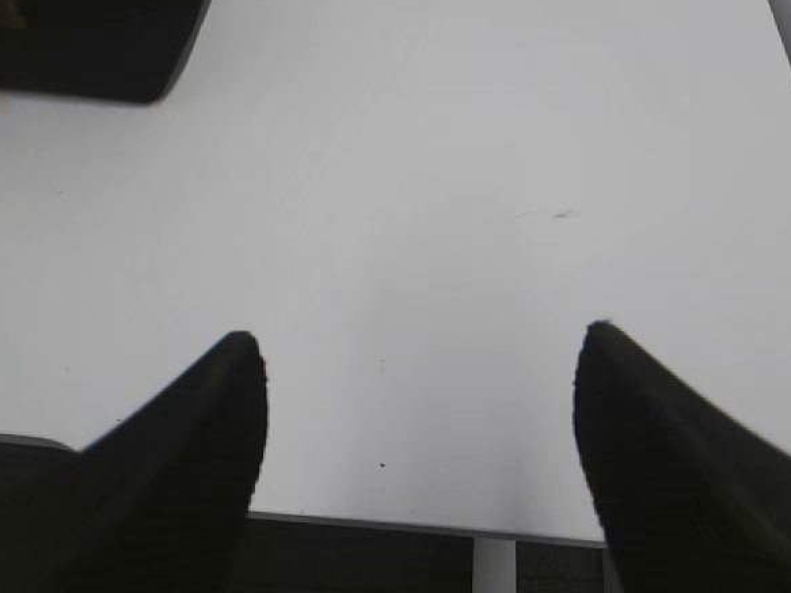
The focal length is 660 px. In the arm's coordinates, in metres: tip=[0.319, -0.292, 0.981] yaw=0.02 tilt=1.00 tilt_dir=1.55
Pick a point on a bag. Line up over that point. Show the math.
Bag: pixel (105, 18)
Spot straight below the gripper: (388, 561)
Error right in the picture ≈ -0.176 m
Error up in the picture ≈ 0.295 m
Picture right, in the arm's axes = (cos(yaw), sin(yaw)) = (cos(0.02), sin(0.02)) = (1.000, 0.020)
Picture up, in the arm's axes = (-sin(yaw), cos(yaw)) = (-0.020, 1.000)
Move = error right · picture right + error up · picture up = -0.176 · (1.000, 0.020) + 0.295 · (-0.020, 1.000) = (-0.182, 0.291) m
Target = tip + move = (0.319, -0.292) + (-0.182, 0.291) = (0.137, -0.001) m
Distance to move = √((-0.182)² + 0.291²) = 0.343 m
Lined up to begin with (within 0.02 m)? 0.343 ≥ 0.02, so no
